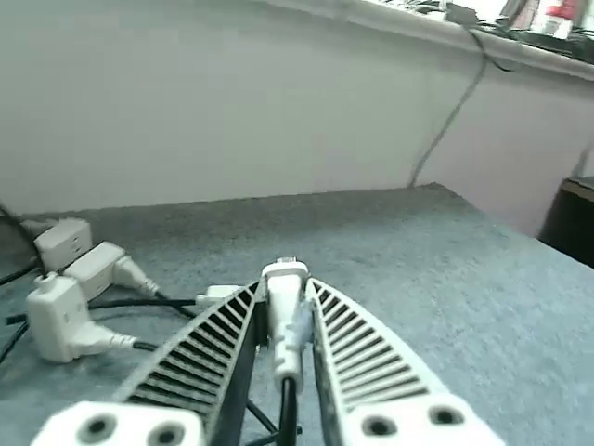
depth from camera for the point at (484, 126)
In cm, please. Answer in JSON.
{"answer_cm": 78.8}
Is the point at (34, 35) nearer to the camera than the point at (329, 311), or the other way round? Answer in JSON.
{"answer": "point at (329, 311)"}
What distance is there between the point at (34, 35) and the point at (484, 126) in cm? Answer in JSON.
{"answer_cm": 71.9}
